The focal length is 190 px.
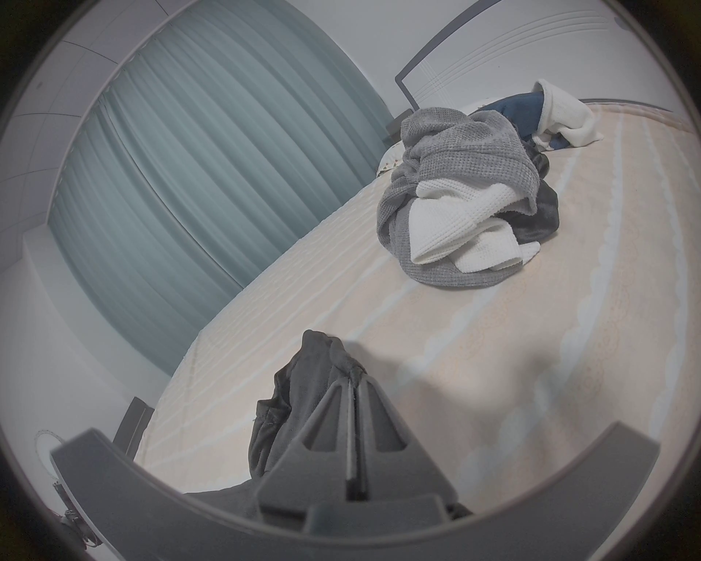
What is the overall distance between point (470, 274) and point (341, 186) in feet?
4.26

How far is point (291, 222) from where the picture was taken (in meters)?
1.25

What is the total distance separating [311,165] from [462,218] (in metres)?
1.30

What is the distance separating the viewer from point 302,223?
4.164ft

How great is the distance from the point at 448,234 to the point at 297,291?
33.2 cm

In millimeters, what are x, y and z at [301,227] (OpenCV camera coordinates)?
(-341, -368, 1279)

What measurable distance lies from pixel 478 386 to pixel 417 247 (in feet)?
0.36

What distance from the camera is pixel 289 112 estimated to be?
0.97m

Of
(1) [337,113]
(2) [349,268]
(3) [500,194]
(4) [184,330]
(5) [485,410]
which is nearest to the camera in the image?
(5) [485,410]

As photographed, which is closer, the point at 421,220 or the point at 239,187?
the point at 421,220

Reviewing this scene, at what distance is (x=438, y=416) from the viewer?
93mm

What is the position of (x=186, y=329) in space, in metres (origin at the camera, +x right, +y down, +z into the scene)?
(-1.500, 0.452, 1.373)

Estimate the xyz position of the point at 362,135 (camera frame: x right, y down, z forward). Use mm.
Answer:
(95, -1054, 1170)

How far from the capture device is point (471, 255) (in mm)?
135

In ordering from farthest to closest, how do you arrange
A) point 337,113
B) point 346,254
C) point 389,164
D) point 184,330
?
point 184,330 > point 337,113 > point 389,164 > point 346,254

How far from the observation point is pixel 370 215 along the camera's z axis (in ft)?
1.56

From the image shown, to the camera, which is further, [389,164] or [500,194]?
[389,164]

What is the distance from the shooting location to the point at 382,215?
0.794ft

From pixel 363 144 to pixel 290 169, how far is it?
1.836 ft

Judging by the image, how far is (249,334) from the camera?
400 millimetres

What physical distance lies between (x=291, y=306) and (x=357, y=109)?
1.49m

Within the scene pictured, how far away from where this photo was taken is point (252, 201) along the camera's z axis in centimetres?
113.4

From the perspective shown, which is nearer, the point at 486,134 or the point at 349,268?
the point at 486,134
